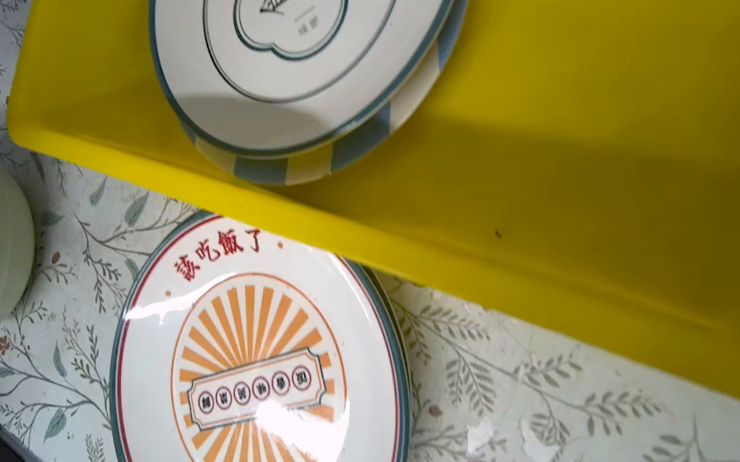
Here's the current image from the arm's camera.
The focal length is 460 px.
Tell me the distance between the camera and the spot at (208, 114). No need to be exact. Write numbers in words.
Answer: twenty-six centimetres
camera to the spot at (587, 117) distance pls
No need to be exact. Write numbers in words.
Answer: twenty-two centimetres
Along the viewing direction, how far away is the spot at (542, 306)? No need to be exact. Write numbers in words.
Answer: fourteen centimetres
Could you estimate how far the spot at (705, 331) is from the camera? No need to be exact. Write numbers in words.
Answer: thirteen centimetres
What's the depth of the spot at (308, 427) in this frame? No need to be exact. Write numbers in words.
Answer: twenty-five centimetres
I'd like the distance from the camera to the spot at (597, 461). No need to be exact. Write numbers in words.
Answer: twenty-one centimetres
So how far away from us is the spot at (379, 130) in this picture? No need to be exact. Write numbers in words.
Answer: twenty-three centimetres
